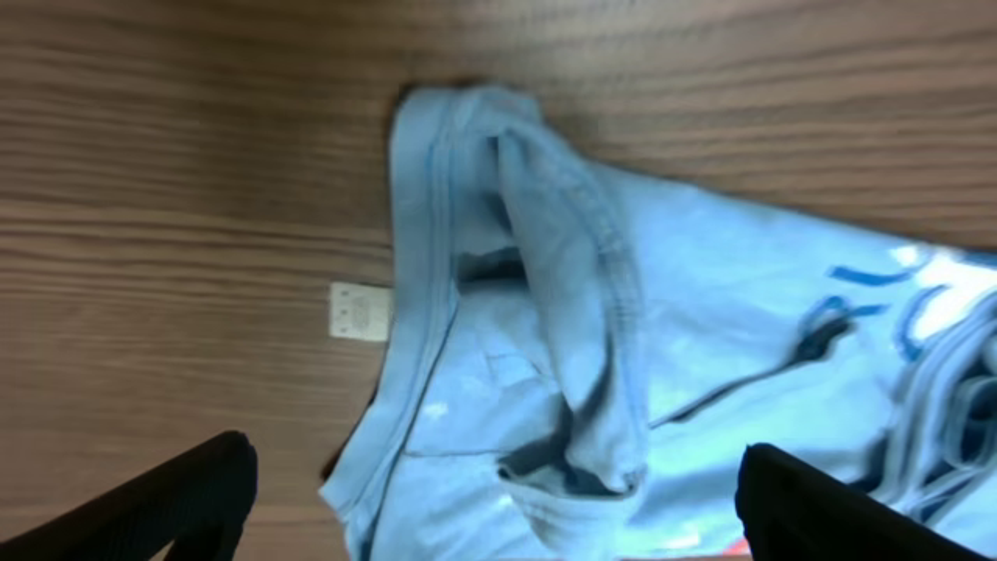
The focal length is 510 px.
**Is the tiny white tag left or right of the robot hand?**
left

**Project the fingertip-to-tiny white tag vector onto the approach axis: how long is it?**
0.105 m

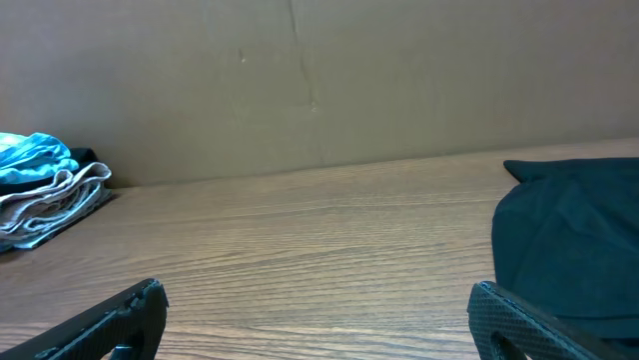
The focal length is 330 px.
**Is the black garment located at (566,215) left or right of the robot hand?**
right

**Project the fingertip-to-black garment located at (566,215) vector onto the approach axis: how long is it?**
0.237 m

